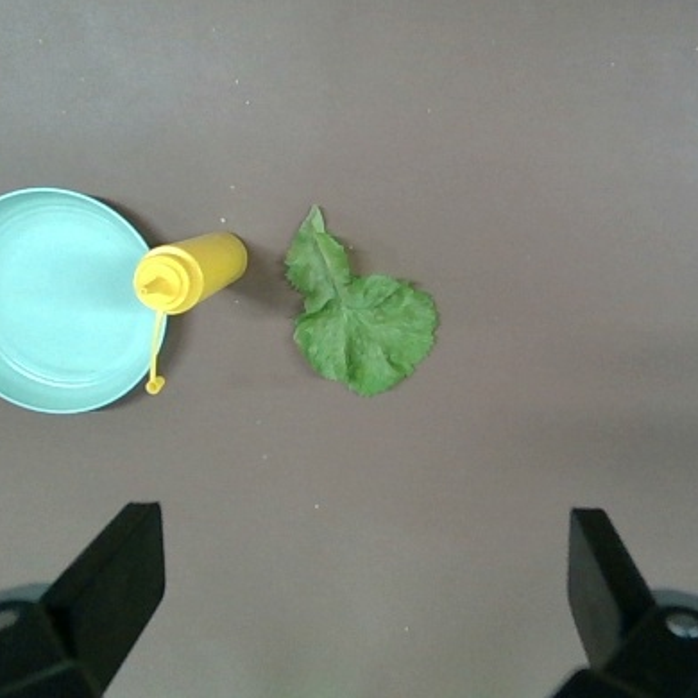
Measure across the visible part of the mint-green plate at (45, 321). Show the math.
Actual span ~ 19.6 cm
Edge pixels: (46, 188), (46, 410)
Span in the image = 410 - 188 = 222 px
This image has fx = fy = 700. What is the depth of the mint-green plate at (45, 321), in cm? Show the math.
Depth = focal length * actual span / span in the image = 700 * 19.6 / 222 = 61.8 cm
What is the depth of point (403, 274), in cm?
61.3
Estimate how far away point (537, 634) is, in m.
0.663
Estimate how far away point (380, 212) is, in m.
0.605
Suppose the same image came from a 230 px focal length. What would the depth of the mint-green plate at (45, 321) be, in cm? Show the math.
Depth = focal length * actual span / span in the image = 230 * 19.6 / 222 = 20.3 cm
